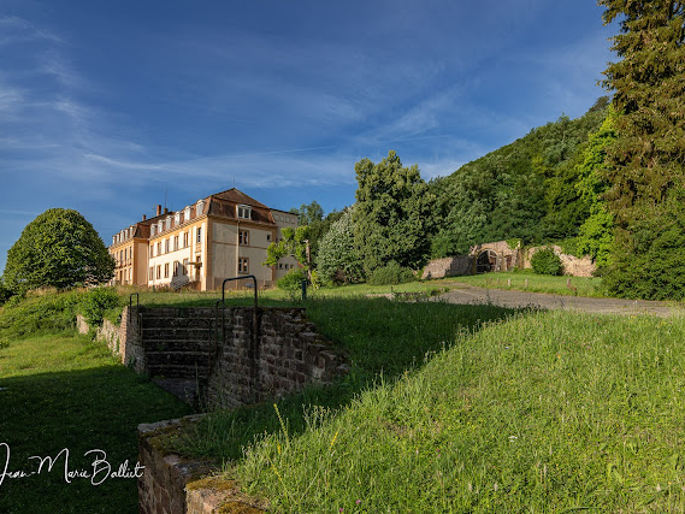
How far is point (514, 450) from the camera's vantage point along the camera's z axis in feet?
10.3

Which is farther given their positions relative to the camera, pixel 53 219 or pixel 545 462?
pixel 53 219

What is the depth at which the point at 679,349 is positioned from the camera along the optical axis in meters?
4.98

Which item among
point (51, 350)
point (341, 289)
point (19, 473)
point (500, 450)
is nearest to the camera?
point (500, 450)

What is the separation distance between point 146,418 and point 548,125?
63.2m

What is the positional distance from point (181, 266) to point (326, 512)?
38.9m

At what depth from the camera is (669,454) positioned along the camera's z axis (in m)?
3.02

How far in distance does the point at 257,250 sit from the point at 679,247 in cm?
3196

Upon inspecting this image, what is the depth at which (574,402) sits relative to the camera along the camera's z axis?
3804mm

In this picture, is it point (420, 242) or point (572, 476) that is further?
point (420, 242)

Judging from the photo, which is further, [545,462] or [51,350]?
[51,350]

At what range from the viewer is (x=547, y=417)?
3622 mm

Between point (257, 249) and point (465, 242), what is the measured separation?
964 inches

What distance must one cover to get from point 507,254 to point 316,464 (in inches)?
1614

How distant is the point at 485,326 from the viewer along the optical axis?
6.85 m

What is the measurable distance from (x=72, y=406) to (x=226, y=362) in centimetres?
371

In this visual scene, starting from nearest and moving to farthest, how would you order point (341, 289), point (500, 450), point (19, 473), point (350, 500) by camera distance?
point (350, 500)
point (500, 450)
point (19, 473)
point (341, 289)

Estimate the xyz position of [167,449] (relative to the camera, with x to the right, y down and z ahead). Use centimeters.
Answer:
(-169, 187, 377)

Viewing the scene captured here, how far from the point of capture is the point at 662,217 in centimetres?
1519

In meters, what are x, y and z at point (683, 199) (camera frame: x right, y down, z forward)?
(13.77, -2.34, 15.15)

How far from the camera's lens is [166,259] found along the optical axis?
138 feet

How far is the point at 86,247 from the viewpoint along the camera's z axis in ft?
107

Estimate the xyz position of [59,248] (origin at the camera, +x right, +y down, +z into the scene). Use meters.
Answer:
(-22.36, -0.67, 30.88)
